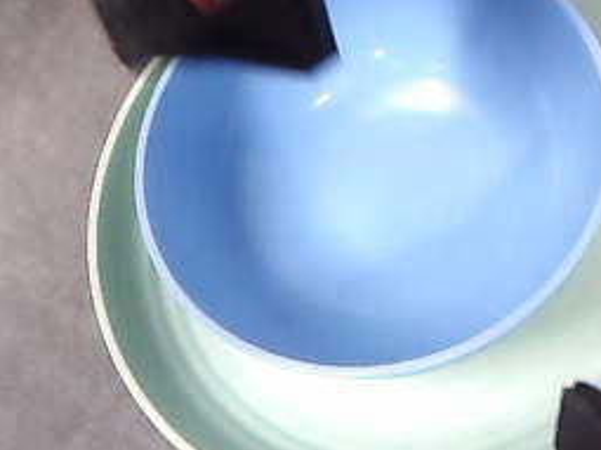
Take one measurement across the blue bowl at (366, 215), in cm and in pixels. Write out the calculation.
True size ≈ 13.1 cm
Opposite edges: (197, 305), (579, 14)
Apparent size = √((579 − 197)² + (305 − 14)²) = 480 px
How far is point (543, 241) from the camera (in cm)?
30.0
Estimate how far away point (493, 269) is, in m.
0.316
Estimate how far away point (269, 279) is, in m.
0.335
